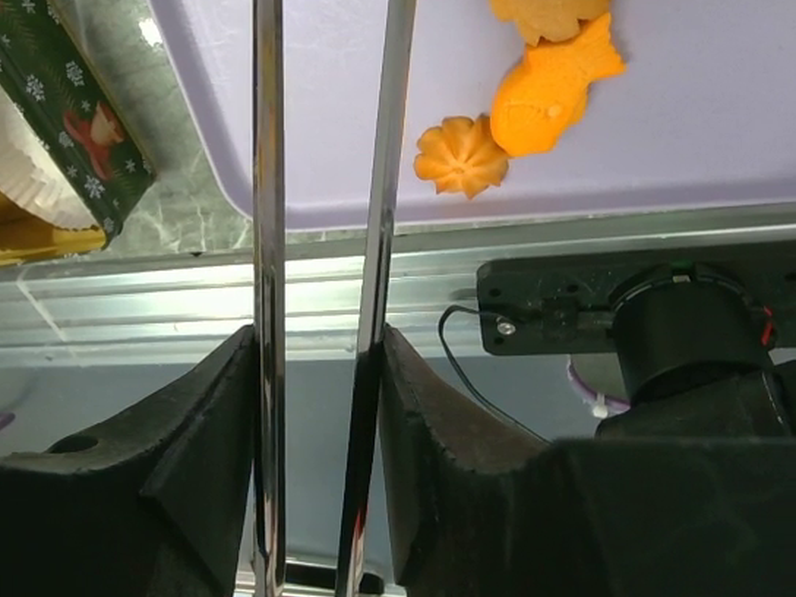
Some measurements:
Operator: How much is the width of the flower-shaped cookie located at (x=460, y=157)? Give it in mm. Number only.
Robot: 37
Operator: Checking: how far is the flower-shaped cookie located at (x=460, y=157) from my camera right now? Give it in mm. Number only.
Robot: 259
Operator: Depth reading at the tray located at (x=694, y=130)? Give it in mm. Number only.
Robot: 246
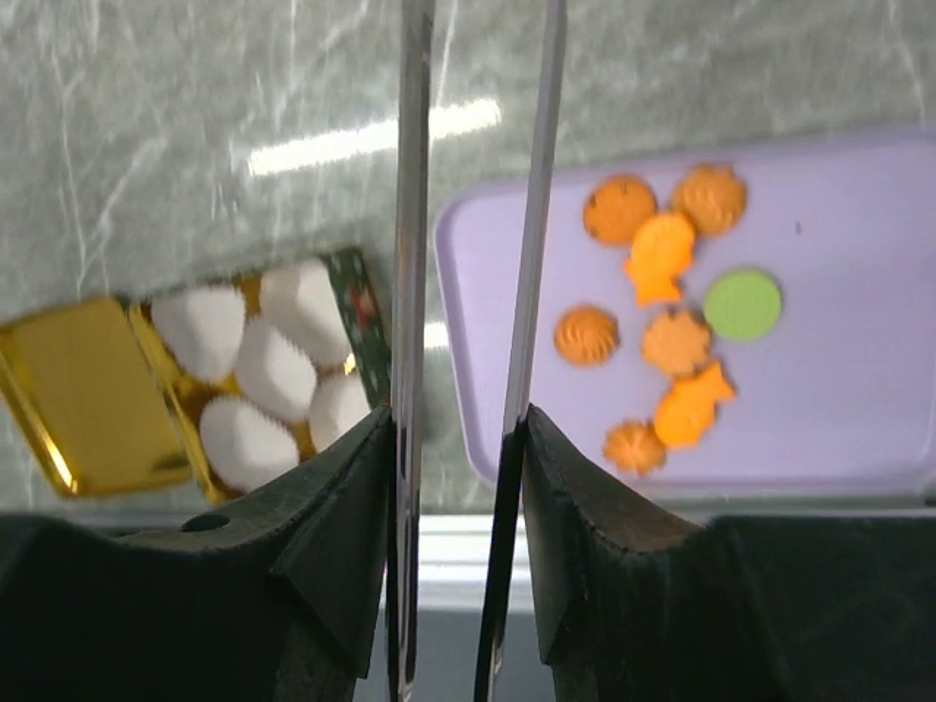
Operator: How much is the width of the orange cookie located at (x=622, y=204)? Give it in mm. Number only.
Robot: 43
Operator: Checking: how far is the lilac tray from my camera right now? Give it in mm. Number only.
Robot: 367
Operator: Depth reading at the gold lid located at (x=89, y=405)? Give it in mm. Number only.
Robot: 518
